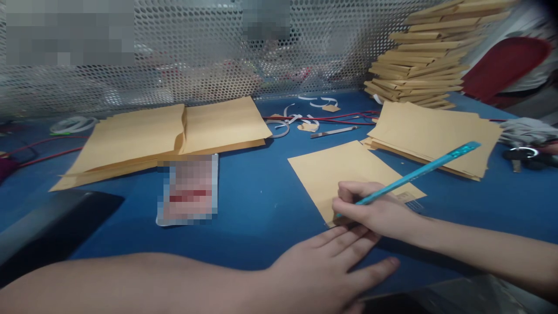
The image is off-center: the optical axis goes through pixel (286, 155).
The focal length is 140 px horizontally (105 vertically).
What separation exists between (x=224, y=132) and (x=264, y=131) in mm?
100

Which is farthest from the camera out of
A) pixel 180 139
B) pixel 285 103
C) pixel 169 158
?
pixel 285 103

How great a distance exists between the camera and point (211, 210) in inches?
9.09

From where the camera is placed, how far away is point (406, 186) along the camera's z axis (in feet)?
0.814

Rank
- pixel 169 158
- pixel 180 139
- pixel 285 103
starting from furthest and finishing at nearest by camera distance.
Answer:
pixel 285 103
pixel 180 139
pixel 169 158

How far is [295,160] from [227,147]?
0.151 metres

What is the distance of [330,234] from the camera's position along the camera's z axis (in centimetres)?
18.7

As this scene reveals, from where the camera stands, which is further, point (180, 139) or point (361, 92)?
point (361, 92)

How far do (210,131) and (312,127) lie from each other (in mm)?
261

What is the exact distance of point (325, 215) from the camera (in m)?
0.216

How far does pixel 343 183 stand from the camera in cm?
18.5

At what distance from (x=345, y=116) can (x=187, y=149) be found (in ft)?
1.367

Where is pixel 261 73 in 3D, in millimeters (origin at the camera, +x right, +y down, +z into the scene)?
(-87, -382, 495)

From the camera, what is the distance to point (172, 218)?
0.758 ft

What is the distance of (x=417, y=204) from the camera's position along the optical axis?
224 millimetres

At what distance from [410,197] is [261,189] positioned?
0.816ft

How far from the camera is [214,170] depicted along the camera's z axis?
27.3cm

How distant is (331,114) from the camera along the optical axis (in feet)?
1.358

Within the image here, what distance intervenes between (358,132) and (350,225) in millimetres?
267

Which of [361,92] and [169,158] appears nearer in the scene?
[169,158]

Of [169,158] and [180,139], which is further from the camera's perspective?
[180,139]

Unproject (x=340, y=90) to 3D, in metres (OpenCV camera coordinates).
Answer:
(0.194, -0.308, 0.505)

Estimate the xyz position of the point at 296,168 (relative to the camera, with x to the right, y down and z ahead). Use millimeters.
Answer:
(21, 34, 276)
